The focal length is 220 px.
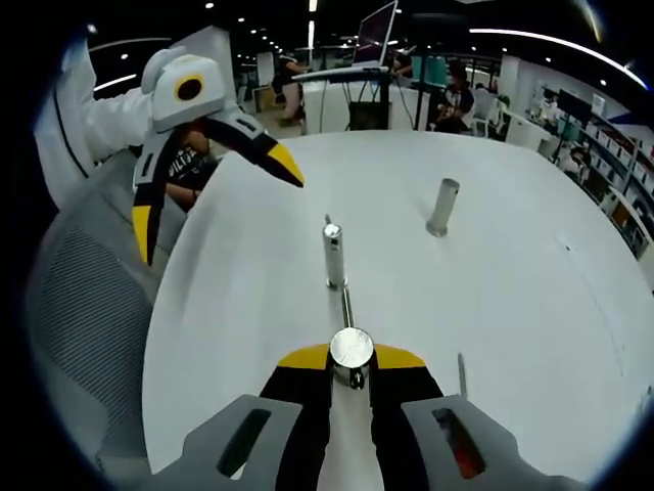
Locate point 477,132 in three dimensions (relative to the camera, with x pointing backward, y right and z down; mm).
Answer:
(-1725, 1475, -1265)

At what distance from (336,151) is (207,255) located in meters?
0.303

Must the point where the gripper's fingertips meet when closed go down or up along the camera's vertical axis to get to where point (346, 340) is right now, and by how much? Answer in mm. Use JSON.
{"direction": "up", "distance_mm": 18}

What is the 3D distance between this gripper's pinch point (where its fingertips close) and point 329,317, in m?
0.045

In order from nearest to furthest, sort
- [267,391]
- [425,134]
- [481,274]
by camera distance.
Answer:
[267,391] < [481,274] < [425,134]

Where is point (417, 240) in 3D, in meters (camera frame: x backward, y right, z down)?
(-0.223, 0.083, -0.010)

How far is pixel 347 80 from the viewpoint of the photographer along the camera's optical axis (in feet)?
1.686

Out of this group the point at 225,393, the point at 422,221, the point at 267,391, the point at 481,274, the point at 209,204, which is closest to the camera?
the point at 267,391

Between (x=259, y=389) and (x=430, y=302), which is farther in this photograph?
(x=430, y=302)

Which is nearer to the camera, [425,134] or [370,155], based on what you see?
[370,155]

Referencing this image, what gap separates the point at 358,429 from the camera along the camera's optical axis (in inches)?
4.22

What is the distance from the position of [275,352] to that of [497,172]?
1.682 feet

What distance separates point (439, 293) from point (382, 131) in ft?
1.546

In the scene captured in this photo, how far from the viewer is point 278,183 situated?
0.316 metres

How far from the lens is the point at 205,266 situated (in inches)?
8.14

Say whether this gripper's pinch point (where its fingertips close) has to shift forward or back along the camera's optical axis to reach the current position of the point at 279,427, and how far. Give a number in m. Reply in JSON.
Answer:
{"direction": "back", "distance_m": 0.082}

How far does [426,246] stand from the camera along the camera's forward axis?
0.714ft

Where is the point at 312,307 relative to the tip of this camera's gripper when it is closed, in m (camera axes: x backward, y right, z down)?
(-0.049, -0.027, -0.014)

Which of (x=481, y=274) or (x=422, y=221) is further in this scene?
(x=422, y=221)

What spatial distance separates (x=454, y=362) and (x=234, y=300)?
0.195 meters

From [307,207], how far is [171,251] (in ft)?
0.689

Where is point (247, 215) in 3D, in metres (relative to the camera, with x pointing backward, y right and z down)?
(-0.264, -0.122, -0.046)

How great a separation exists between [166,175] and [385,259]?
22.9 cm

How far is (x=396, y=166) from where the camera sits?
34.7 centimetres

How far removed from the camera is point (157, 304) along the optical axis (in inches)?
6.71

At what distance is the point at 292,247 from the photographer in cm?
22.2

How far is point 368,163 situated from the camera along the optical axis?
35.5 centimetres
